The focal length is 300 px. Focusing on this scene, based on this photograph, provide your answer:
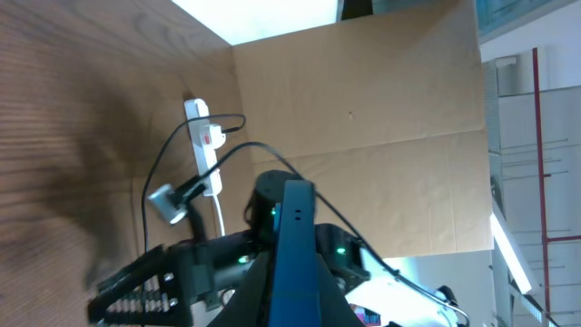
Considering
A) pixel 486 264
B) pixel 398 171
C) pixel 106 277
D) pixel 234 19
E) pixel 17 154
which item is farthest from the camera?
pixel 486 264

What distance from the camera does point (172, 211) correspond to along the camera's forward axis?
11.94 inches

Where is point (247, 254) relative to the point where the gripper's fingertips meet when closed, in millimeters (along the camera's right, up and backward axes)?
(-48, -65, -227)

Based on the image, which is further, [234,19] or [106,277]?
[234,19]

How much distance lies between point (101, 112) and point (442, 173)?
3.056 ft

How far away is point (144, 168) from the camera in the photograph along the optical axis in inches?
17.71

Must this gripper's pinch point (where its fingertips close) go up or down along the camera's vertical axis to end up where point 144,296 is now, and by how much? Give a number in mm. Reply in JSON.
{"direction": "down", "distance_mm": 80}

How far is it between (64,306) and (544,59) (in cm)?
338.9

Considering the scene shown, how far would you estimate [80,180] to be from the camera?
0.332m

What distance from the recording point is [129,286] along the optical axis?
23.9cm

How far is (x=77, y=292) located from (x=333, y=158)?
2.615 feet

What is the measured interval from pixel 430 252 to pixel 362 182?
331 millimetres

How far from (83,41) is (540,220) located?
356.6 centimetres

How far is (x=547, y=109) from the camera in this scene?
257.5cm

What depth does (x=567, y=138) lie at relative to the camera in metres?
2.580

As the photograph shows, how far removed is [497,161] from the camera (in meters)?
2.794

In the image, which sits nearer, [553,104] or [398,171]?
[398,171]

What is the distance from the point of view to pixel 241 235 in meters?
0.335

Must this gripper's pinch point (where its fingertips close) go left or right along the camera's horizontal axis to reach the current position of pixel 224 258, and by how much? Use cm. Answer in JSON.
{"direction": "left", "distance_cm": 7.1}

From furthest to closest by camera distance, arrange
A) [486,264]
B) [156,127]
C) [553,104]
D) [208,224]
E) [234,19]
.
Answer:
[486,264], [553,104], [234,19], [208,224], [156,127]

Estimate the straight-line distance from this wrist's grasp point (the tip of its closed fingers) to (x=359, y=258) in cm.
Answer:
28.6

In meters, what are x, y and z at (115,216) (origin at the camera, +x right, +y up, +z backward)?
(-0.227, -0.068, -0.376)

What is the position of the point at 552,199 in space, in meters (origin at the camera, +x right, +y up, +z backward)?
(2.383, -0.326, -2.676)

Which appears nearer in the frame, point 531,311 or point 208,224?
point 208,224

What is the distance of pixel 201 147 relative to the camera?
24.23 inches

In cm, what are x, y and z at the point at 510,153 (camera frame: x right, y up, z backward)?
(203.5, 10.1, -272.6)

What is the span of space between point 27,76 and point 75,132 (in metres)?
0.069
